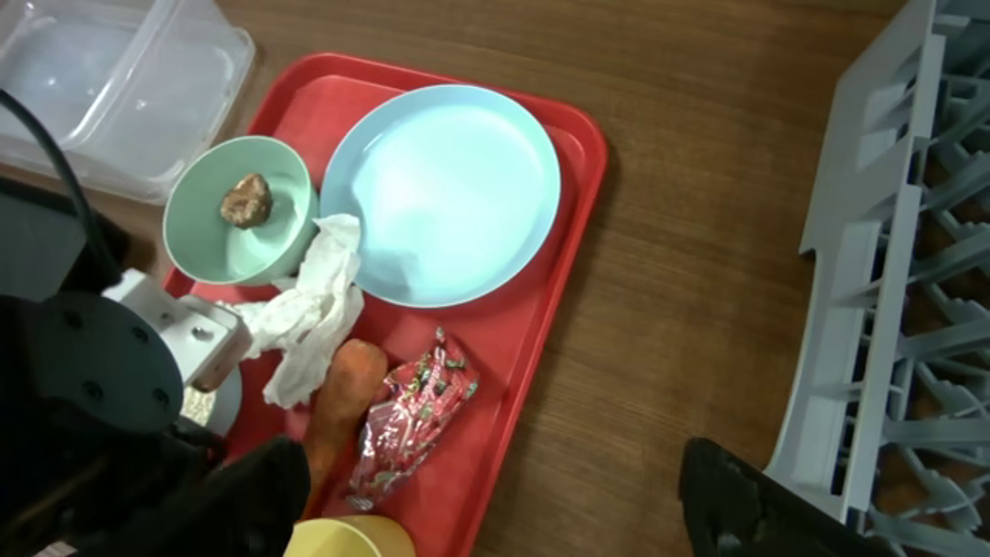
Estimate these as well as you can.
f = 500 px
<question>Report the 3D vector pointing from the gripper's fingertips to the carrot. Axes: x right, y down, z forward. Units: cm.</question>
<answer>(-8.6, 2.4, 23.6)</answer>
